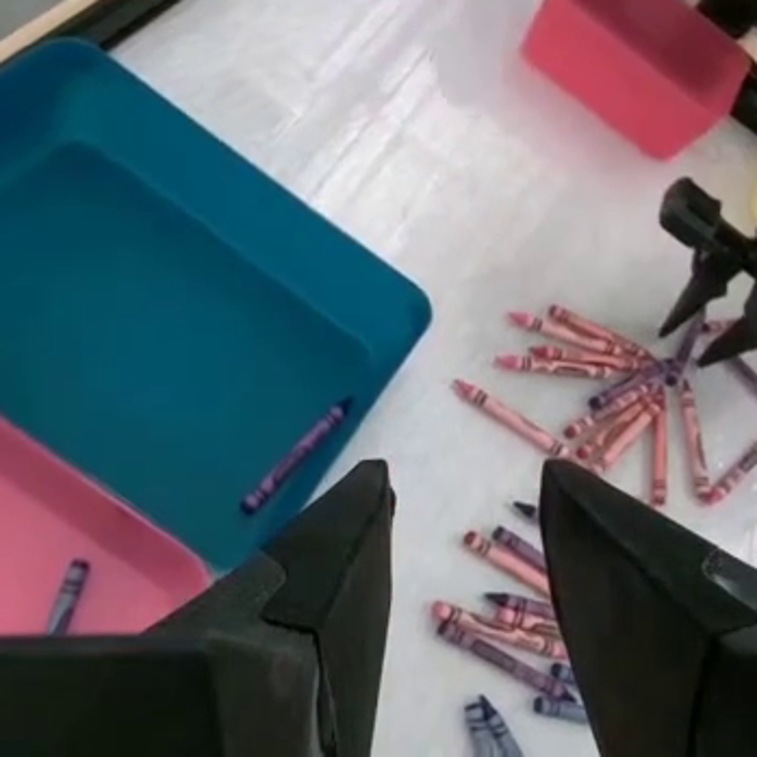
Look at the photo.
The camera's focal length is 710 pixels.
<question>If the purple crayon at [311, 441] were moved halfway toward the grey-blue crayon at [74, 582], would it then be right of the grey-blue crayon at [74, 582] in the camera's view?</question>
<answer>yes</answer>
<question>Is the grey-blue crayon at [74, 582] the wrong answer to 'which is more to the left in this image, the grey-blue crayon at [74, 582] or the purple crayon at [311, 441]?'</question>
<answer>no</answer>
